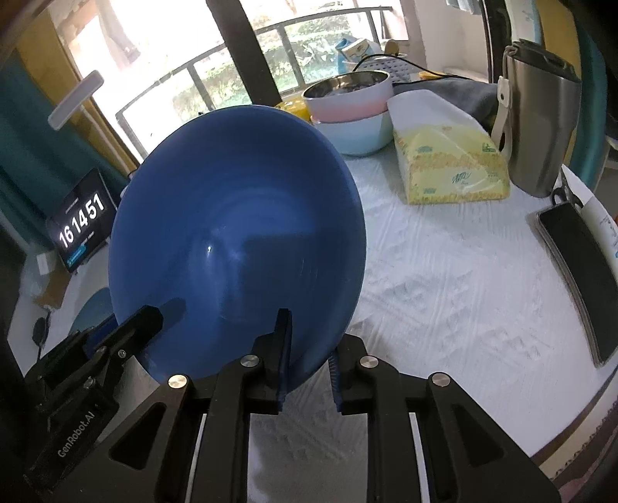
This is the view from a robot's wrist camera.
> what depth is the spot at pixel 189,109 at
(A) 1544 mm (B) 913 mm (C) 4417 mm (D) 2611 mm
A
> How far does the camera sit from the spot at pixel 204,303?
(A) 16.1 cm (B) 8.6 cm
A
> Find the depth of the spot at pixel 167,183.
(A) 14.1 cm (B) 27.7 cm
A
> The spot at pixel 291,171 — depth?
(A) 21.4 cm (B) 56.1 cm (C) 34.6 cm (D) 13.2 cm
D
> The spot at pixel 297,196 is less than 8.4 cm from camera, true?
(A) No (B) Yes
A
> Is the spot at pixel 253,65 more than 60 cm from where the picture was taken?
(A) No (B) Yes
A
